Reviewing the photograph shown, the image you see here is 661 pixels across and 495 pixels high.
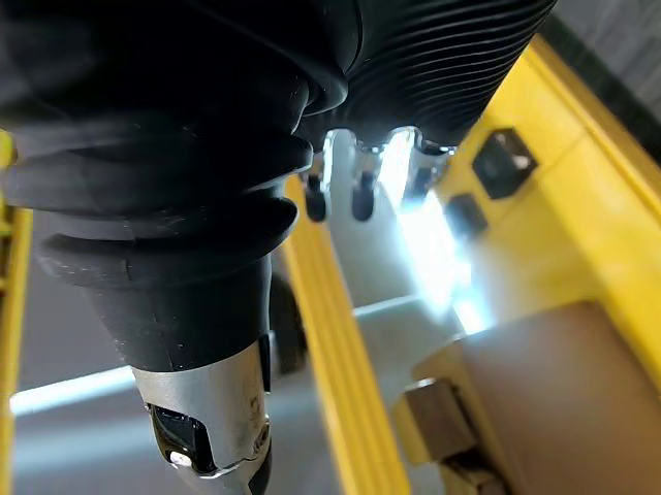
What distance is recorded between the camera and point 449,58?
7.1cm

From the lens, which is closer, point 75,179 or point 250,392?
point 75,179

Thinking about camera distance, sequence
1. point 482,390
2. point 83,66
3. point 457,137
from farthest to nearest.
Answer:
point 482,390 → point 457,137 → point 83,66

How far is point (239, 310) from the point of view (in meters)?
0.064

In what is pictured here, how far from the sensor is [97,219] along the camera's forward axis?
0.158 ft

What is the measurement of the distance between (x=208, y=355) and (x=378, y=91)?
0.075 m

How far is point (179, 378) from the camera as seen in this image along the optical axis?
0.063 m

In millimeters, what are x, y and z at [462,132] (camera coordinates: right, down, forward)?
(45, -43, 105)

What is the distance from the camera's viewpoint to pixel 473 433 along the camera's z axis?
17.87 inches

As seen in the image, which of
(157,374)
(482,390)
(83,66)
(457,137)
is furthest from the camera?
(482,390)

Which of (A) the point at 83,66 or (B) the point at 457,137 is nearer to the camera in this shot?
(A) the point at 83,66

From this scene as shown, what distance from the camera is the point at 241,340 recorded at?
0.217 ft

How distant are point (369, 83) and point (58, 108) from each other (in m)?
0.064

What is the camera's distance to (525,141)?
55.7 centimetres

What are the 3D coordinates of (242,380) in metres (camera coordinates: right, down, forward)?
(-0.019, 0.026, 0.069)

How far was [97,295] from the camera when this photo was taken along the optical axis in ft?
0.180

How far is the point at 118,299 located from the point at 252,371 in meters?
0.032

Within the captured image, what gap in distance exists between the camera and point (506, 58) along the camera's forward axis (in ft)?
0.244

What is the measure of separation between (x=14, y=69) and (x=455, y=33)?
0.074 m

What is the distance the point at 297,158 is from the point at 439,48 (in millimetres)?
40

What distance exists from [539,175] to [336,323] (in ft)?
1.486

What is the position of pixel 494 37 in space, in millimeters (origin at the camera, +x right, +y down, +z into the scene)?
(35, -48, 66)
